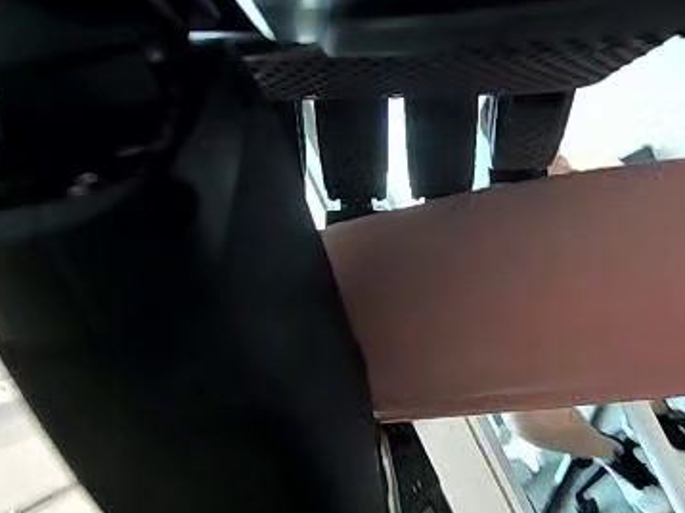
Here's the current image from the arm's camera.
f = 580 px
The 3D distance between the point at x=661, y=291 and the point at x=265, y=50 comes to 66 millimetres.
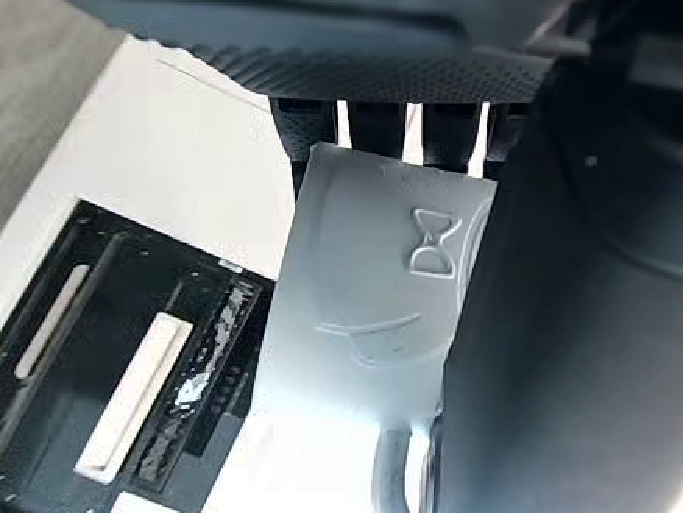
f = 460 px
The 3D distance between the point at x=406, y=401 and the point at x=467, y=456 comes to 30 millimetres.
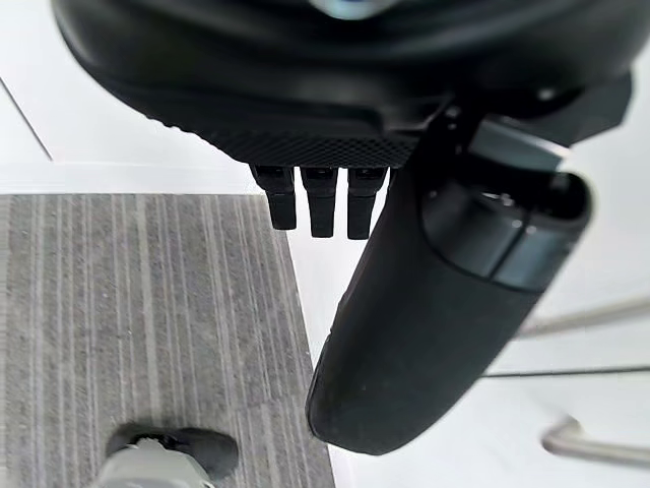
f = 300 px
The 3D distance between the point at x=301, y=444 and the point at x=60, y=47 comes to 662 millimetres.
